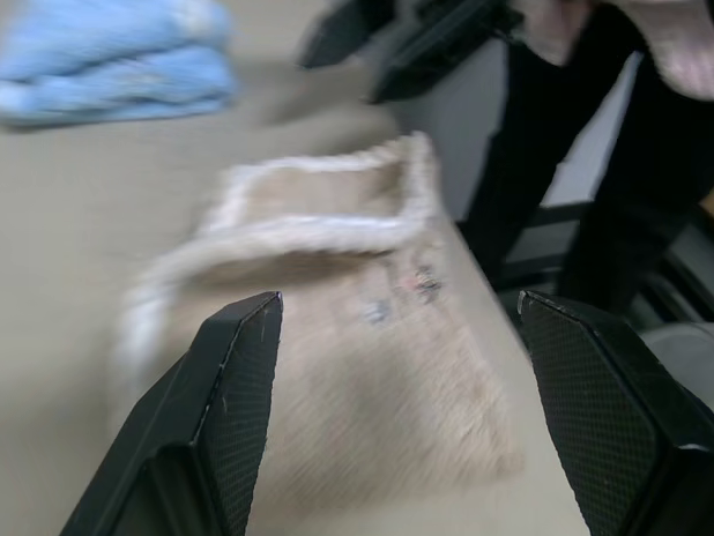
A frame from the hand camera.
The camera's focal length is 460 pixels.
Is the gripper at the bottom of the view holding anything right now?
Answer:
No, its two jaws are open and nothing is held between them.
what's the gap in depth from the spot at pixel (358, 25) to the spot at pixel (683, 80)
(Unit: inches)
Answer:
Roughly 8.7 inches farther from the camera.
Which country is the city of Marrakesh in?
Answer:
Morocco
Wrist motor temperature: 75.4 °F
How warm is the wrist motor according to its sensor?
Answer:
The wrist motor's temperature reads 75.4 °F.
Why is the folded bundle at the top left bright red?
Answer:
It isn't red; the folded bundle at the top left is light blue.
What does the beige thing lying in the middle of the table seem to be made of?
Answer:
Soft, fluffy fabric
